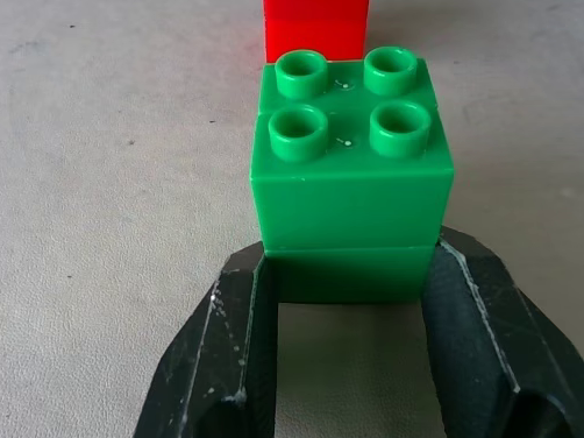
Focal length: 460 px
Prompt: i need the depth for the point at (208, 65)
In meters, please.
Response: Around 0.160 m

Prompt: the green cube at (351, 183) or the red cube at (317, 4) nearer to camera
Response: The green cube

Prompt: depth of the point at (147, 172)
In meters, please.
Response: Around 0.128 m

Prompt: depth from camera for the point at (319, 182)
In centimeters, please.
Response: Around 7.6 cm

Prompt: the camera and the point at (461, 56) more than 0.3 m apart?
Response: No

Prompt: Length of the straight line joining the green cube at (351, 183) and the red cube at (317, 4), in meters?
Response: Around 0.085 m

